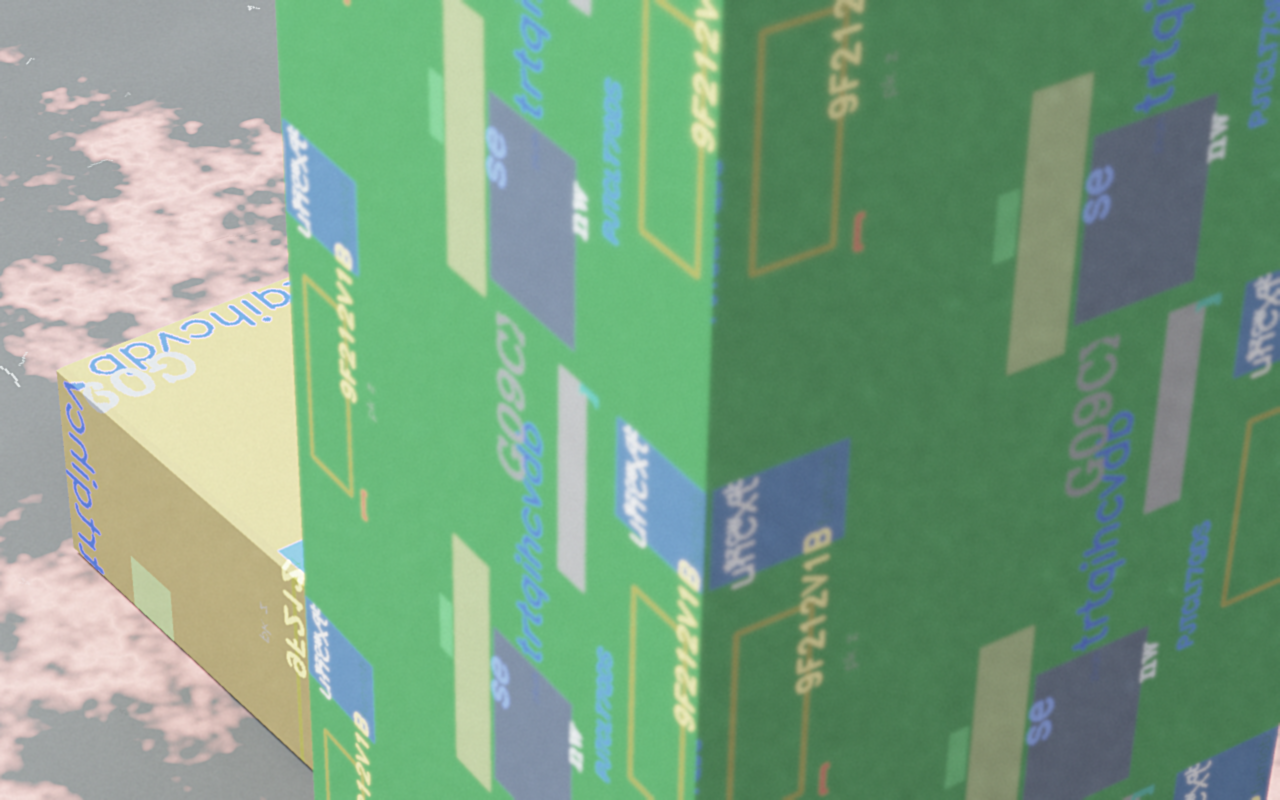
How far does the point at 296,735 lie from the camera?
16.70 inches

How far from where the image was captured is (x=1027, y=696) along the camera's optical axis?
1.004ft

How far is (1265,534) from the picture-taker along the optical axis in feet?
1.032

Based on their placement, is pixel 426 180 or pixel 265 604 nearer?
pixel 426 180

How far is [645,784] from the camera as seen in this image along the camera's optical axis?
0.963 ft

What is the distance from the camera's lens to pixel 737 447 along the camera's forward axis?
0.878 ft

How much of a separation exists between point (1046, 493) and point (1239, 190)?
0.030 m

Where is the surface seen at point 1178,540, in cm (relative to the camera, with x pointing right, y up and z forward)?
(4.8, -1.3, 30.7)

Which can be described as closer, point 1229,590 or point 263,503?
point 1229,590

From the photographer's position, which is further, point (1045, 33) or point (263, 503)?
point (263, 503)

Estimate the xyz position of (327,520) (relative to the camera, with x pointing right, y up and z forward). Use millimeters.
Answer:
(-30, -12, 335)

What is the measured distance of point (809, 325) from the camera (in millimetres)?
265

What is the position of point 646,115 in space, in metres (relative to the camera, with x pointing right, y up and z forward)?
(0.000, 0.021, 0.257)

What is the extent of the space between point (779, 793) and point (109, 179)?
0.271m

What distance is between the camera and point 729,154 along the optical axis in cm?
25.1

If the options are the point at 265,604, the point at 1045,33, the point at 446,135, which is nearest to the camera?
the point at 1045,33

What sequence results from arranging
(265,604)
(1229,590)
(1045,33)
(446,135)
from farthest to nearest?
(265,604) > (1229,590) > (446,135) > (1045,33)

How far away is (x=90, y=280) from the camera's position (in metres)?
0.514

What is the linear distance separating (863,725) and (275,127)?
27.7 centimetres

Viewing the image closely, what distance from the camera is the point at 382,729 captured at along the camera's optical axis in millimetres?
340

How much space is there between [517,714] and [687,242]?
0.068 meters

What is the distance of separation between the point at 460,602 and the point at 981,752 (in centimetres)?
4.9

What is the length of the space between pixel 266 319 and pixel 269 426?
0.024m
